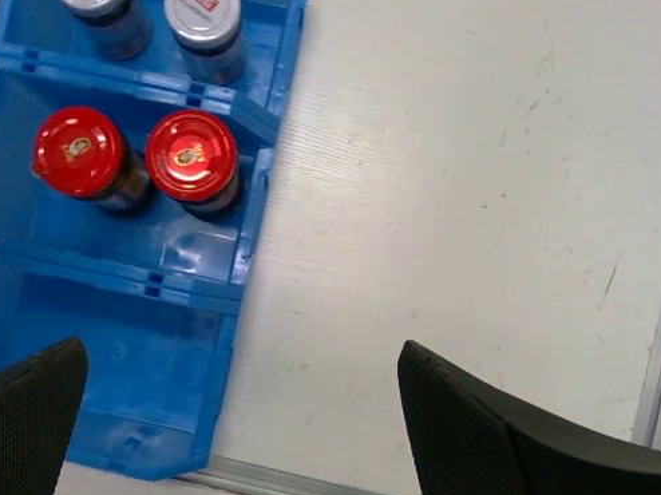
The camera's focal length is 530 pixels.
depth of the red cap at (192, 155): 381 millimeters.
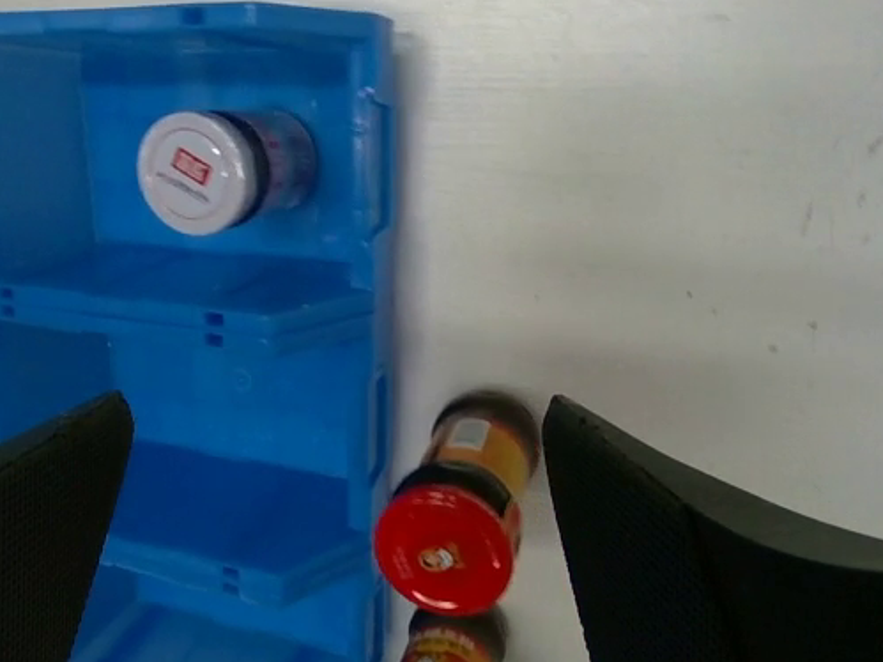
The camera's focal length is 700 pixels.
depth of the red cap at (445, 547): 315 millimeters.
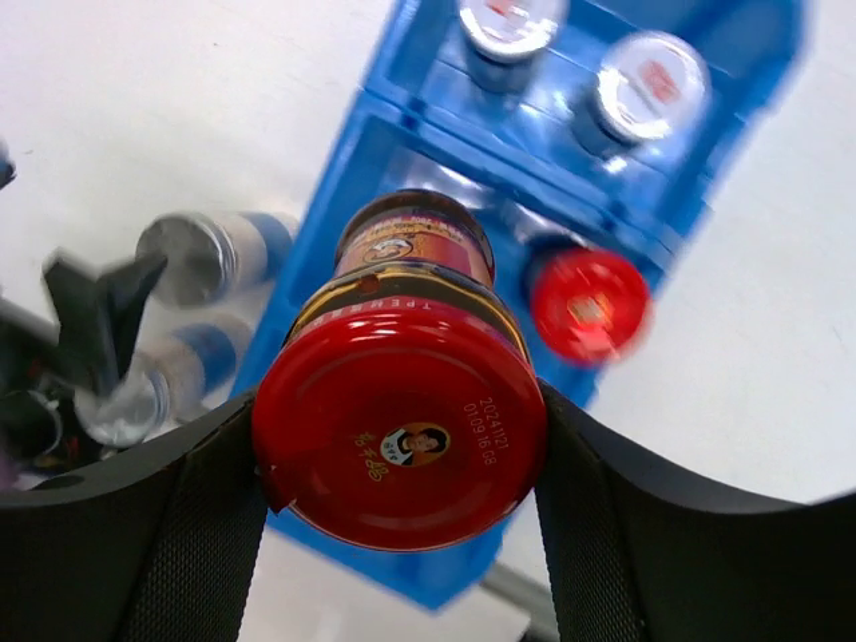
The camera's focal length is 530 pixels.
depth of the red cap at (399, 415): 109 millimeters.
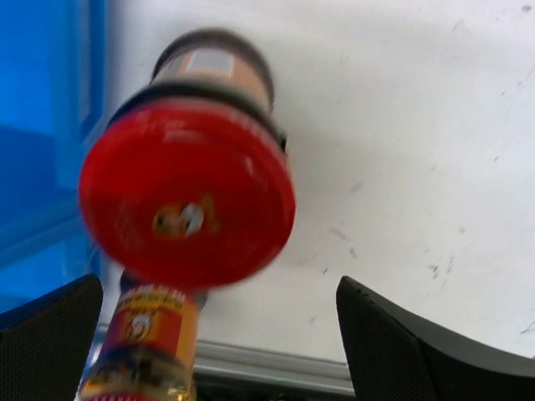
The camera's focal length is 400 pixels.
depth of the blue bin at (8, 115): 236 millimeters.
